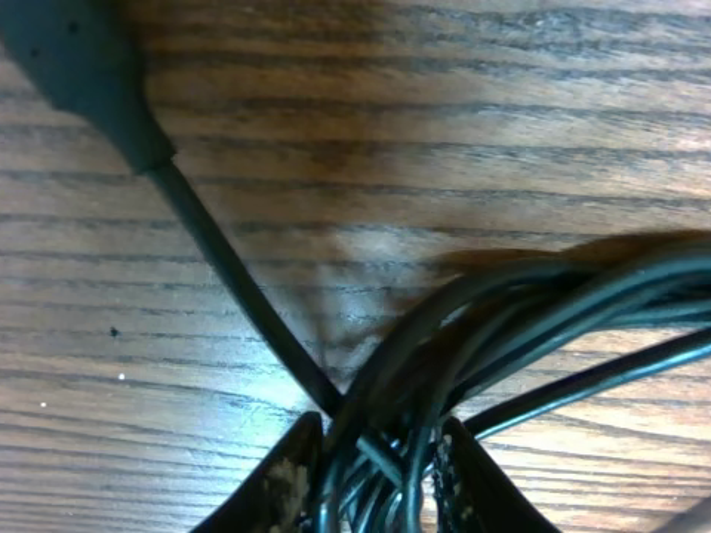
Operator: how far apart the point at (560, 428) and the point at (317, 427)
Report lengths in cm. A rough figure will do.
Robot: Approximately 7 cm.
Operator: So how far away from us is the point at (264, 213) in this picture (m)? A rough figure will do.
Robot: 0.09 m or so.
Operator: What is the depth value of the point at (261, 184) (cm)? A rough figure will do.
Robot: Around 8 cm.
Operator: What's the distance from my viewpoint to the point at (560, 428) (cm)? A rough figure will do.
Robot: Looks like 12 cm.
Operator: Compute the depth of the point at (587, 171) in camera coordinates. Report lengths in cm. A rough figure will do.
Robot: 8 cm or so.
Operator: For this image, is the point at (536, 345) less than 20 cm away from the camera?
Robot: Yes
